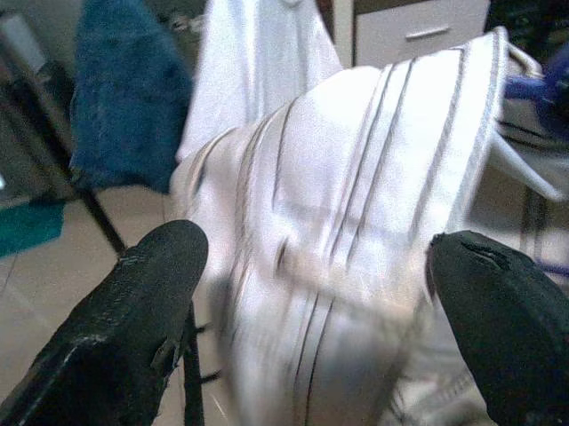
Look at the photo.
closer: the spot at (473,102) or the spot at (90,300): spot at (90,300)
closer: the spot at (84,153) or the spot at (159,389): spot at (159,389)
closer: the spot at (273,346) or the spot at (448,160): spot at (448,160)
the spot at (340,233) observed depth (centimetres): 12.9
3D dist the spot at (473,102) to the spot at (340,233) (centimetres): 6.2
the spot at (84,153) / the spot at (159,389) distance (centimetres): 40.1
line length the spot at (273,346) to the spot at (448,160) (centimetres): 9.2
